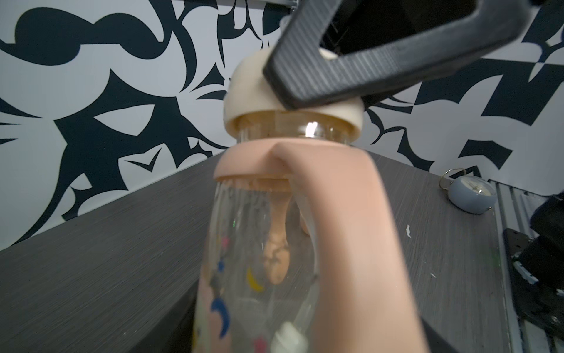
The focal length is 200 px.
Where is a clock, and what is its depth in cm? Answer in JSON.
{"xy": [473, 195], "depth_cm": 45.2}
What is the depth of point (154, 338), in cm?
6.2
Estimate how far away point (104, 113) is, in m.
0.422
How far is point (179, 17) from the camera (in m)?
0.466
